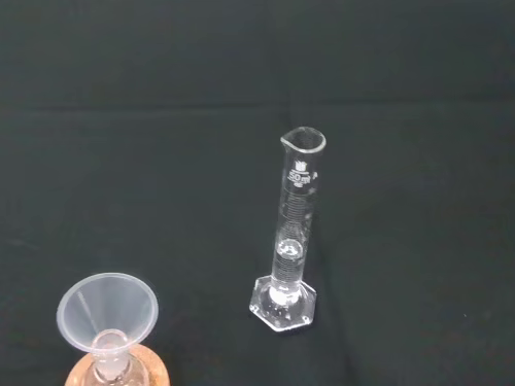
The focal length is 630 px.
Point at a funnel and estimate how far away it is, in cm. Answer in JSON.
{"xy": [109, 311], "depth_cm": 43.4}
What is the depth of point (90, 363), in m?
0.486
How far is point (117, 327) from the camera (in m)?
0.430
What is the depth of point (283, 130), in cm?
75.3
